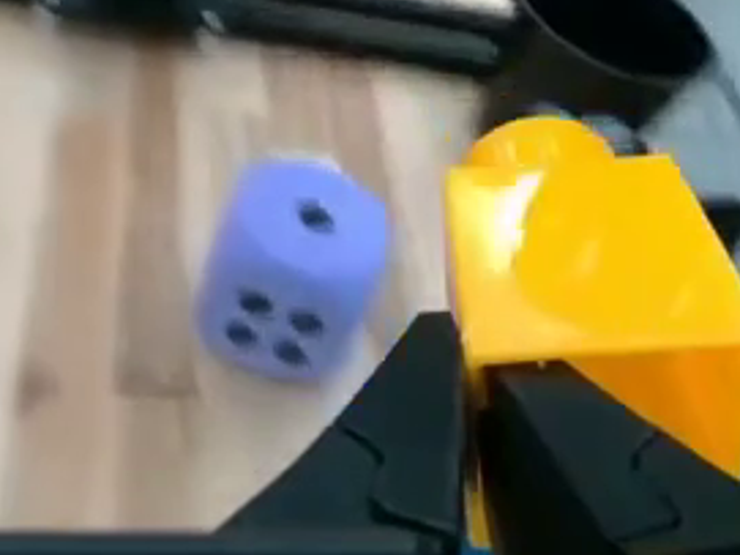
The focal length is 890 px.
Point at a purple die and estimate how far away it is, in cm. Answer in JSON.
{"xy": [296, 263], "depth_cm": 39.6}
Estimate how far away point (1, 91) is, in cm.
52.5
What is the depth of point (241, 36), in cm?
63.3
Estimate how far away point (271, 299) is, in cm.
40.4
